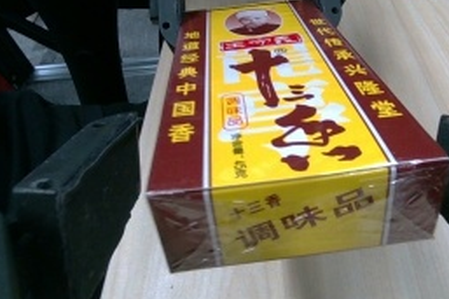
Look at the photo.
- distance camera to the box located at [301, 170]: 0.08 meters
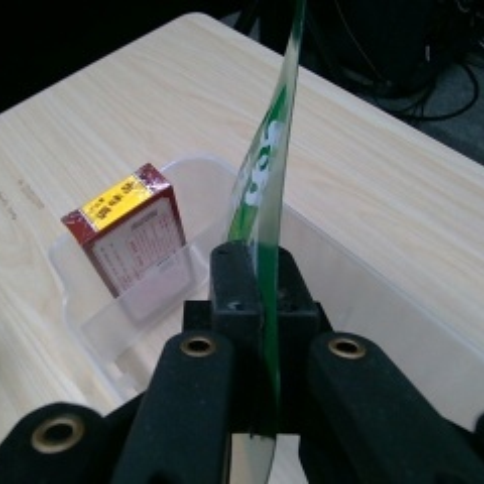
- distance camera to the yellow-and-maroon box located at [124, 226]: 0.24 meters
